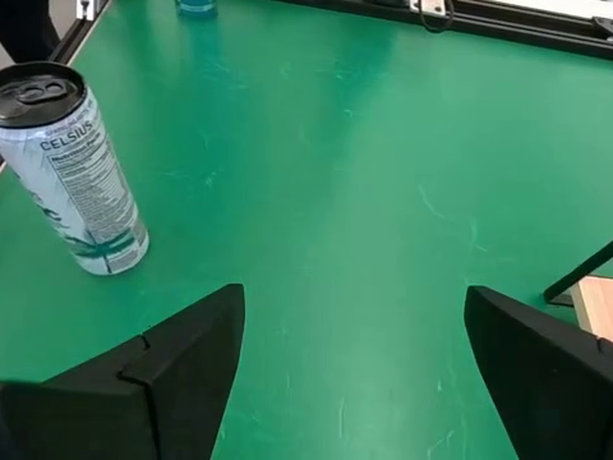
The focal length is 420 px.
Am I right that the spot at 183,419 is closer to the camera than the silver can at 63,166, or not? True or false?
True.
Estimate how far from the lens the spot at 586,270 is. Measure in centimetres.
32.3 centimetres.
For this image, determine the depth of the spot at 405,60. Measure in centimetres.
54.0 centimetres.
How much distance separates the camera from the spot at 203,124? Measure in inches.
17.2 inches.
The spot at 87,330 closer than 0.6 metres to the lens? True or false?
True.
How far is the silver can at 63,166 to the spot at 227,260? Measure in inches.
6.1 inches.
